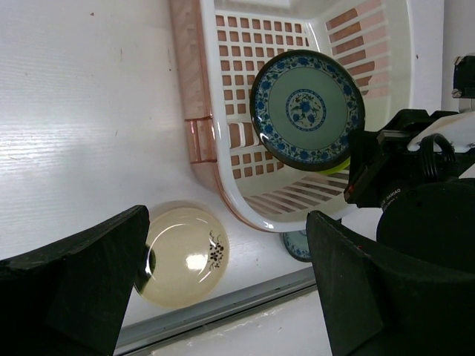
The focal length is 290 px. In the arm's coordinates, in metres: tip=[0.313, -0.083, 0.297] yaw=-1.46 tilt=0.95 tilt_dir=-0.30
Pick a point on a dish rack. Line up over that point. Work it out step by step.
Dish rack: at (215, 111)
Spot straight below the gripper: (129, 184)
Gap right in the image ≈ 0.051 m
Gap up in the image ≈ 0.077 m
Image right, in the arm's axes = (cos(yaw), sin(yaw)) = (cos(-1.46), sin(-1.46)) = (0.111, -0.994)
Image up, in the arm's axes = (-sin(yaw), cos(yaw)) = (0.994, 0.111)
Move = gap right × image right + gap up × image up = 0.051 × (0.111, -0.994) + 0.077 × (0.994, 0.111) = (0.082, -0.042) m
Target = tip + move = (0.313, -0.083) + (0.082, -0.042) = (0.395, -0.125) m
Length of the move = √(0.082² + (-0.042)²) = 0.092 m
Lined up before moving (within 0.02 m)? 0.092 ≥ 0.02, so no
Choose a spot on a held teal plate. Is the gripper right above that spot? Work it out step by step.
Held teal plate: at (306, 109)
Spot straight below the gripper: (129, 184)
Gap right in the image ≈ 0.194 m
Gap up in the image ≈ 0.101 m
Image right, in the arm's axes = (cos(yaw), sin(yaw)) = (cos(-1.46), sin(-1.46)) = (0.111, -0.994)
Image up, in the arm's axes = (-sin(yaw), cos(yaw)) = (0.994, 0.111)
Move = gap right × image right + gap up × image up = 0.194 × (0.111, -0.994) + 0.101 × (0.994, 0.111) = (0.122, -0.182) m
Target = tip + move = (0.313, -0.083) + (0.122, -0.182) = (0.435, -0.265) m
Length of the move = √(0.122² + (-0.182)²) = 0.219 m
Lined up (within 0.02 m)? 0.219 ≥ 0.02, so no
